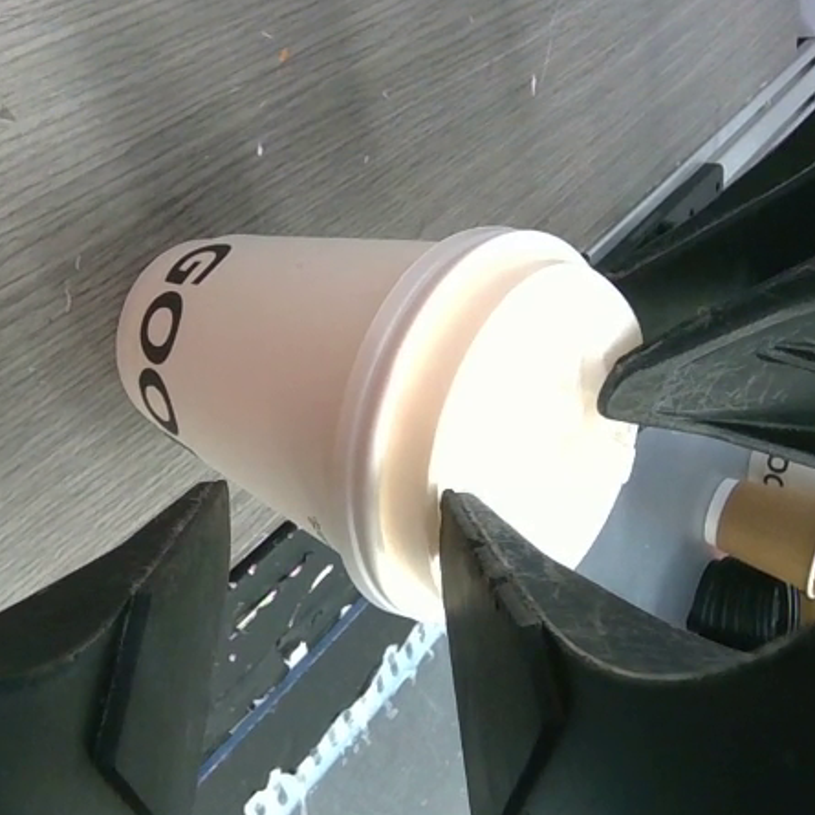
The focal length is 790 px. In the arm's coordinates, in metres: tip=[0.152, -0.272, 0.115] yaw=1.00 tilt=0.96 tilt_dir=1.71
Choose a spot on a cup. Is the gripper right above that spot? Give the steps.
Cup: at (374, 372)
Where the gripper would land: (331, 498)
Error right in the image ≈ 0.006 m
Error up in the image ≈ 0.024 m
Image right, in the arm's axes = (cos(yaw), sin(yaw)) = (cos(1.00), sin(1.00)) = (0.540, 0.841)
Image up, in the arm's axes = (-sin(yaw), cos(yaw)) = (-0.841, 0.540)
Move = error right × image right + error up × image up = 0.006 × (0.540, 0.841) + 0.024 × (-0.841, 0.540) = (-0.017, 0.018) m
Target = tip + move = (0.152, -0.272) + (-0.017, 0.018) = (0.135, -0.254) m
Length of the move = √((-0.017)² + 0.018²) = 0.025 m
Lined up (within 0.02 m)? 0.025 ≥ 0.02, so no
